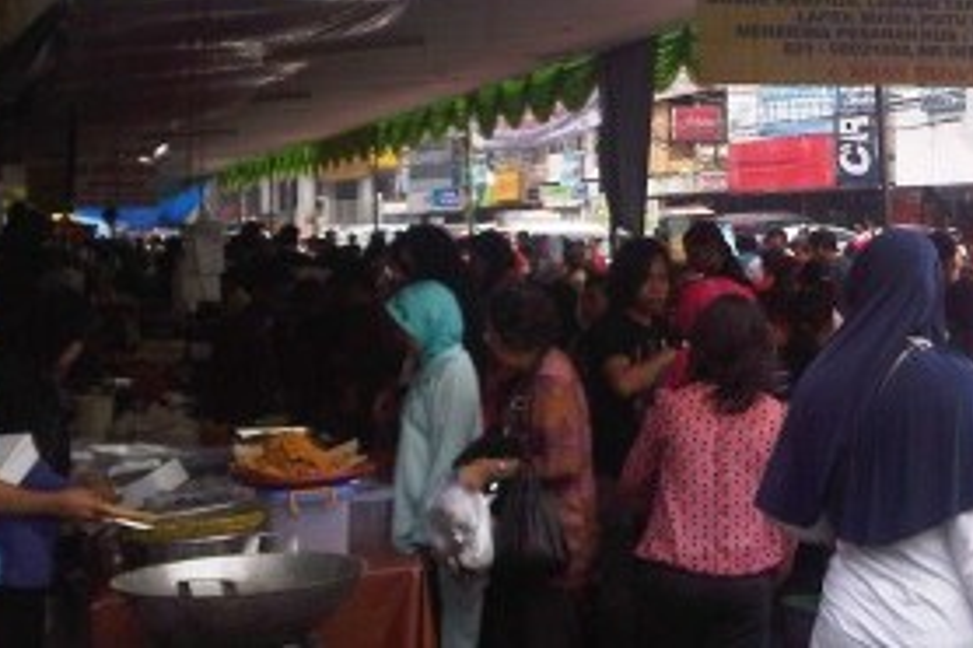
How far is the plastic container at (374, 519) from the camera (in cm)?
543.4
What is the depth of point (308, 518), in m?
5.238
